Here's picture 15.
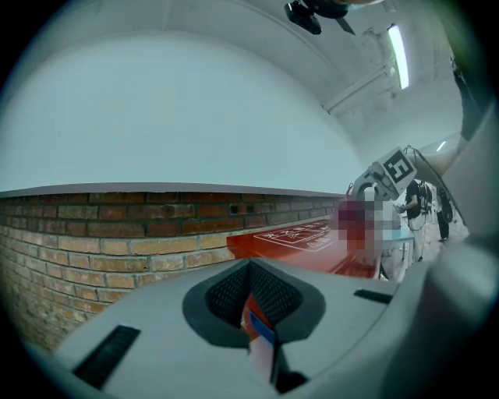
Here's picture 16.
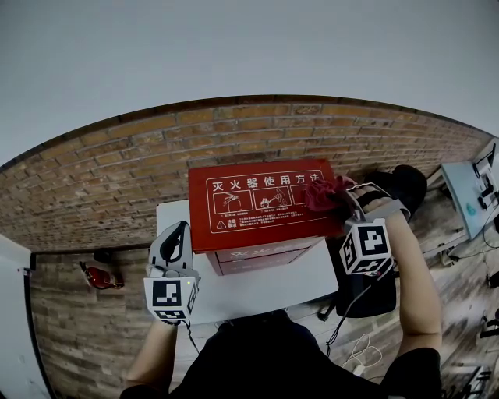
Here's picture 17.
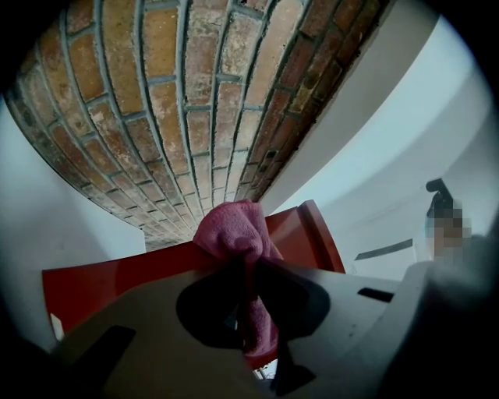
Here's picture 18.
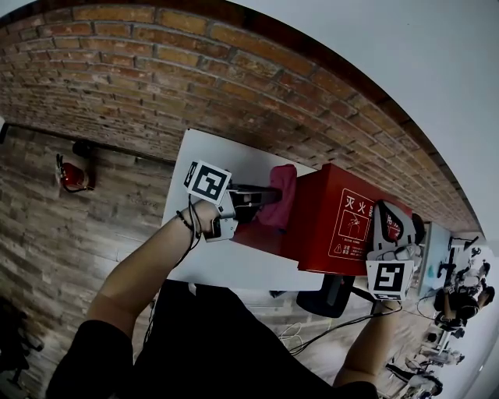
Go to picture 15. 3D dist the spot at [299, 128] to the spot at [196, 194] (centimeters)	72.7
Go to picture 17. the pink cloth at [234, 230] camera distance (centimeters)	10.4
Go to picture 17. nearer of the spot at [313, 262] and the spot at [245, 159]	spot at [313, 262]
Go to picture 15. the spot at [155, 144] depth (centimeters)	25.5
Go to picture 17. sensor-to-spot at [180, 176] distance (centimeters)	32.5
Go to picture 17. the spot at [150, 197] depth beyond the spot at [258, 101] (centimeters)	13.0
